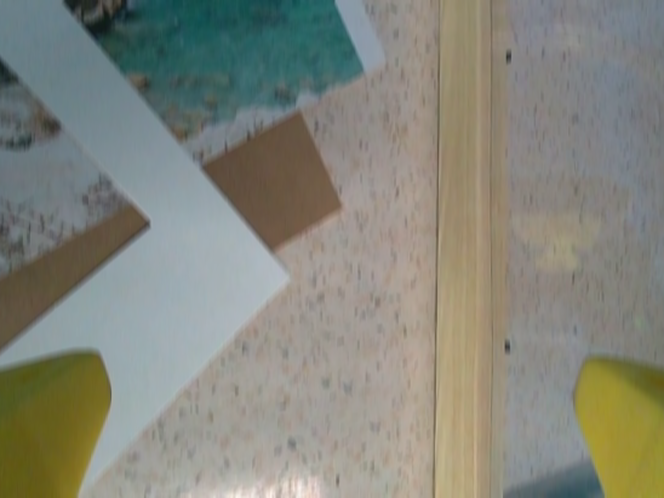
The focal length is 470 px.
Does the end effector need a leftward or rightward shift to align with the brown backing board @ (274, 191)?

Left

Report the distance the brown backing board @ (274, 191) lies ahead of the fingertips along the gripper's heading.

Around 0.099 metres

